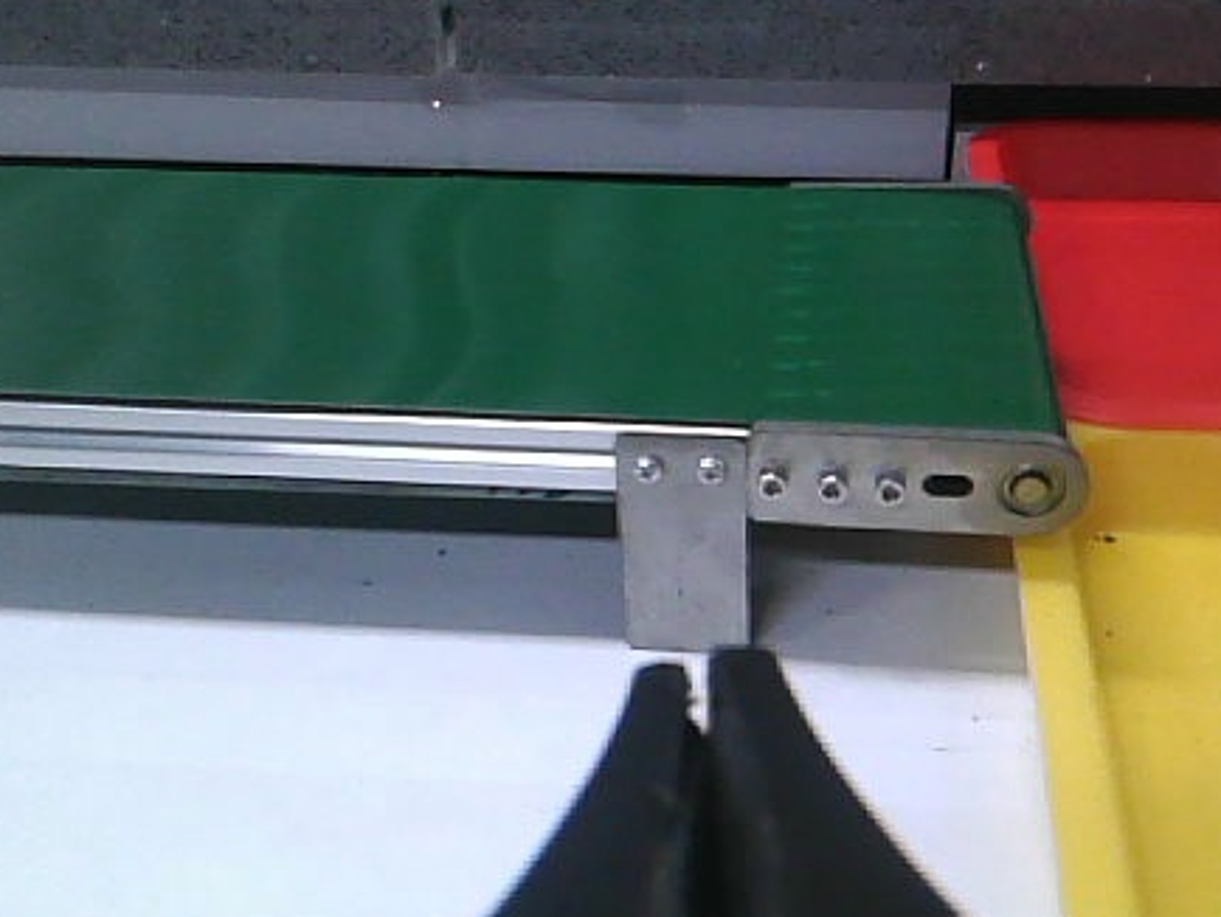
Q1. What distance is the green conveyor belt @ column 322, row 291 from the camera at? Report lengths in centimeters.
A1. 40.7

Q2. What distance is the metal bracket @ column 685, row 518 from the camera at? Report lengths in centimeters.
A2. 34.9

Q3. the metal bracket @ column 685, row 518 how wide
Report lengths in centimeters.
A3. 3.2

